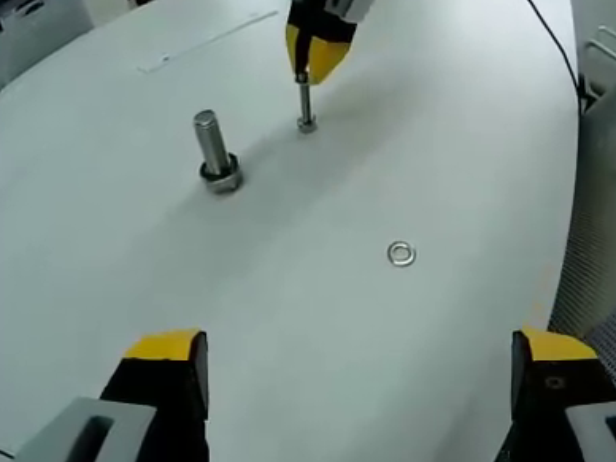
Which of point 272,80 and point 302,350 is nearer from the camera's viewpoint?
point 302,350

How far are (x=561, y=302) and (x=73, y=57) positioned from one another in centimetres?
92.3

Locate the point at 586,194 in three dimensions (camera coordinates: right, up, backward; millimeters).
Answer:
(272, 28, -246)

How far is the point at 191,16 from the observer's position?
0.595 metres

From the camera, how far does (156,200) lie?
0.270 metres

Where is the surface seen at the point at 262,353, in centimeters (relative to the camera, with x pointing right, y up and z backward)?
(-2.8, -7.3, -19.0)

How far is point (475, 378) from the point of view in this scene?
0.550 feet

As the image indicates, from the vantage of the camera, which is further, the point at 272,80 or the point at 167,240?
the point at 272,80

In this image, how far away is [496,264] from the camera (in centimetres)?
21.2

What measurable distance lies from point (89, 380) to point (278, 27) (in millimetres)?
562

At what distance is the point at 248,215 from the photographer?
0.254 metres

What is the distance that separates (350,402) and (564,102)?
0.458m

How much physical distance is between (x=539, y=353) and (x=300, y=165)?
0.773 feet

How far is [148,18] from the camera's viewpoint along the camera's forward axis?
64.6cm

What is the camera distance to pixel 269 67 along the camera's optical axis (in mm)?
403

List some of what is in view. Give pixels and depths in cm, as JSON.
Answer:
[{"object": "large bolt", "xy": [216, 151], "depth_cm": 24.4}, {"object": "thin small bolt", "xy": [305, 103], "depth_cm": 28.8}]

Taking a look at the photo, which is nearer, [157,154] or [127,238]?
[127,238]

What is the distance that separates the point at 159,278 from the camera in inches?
8.82
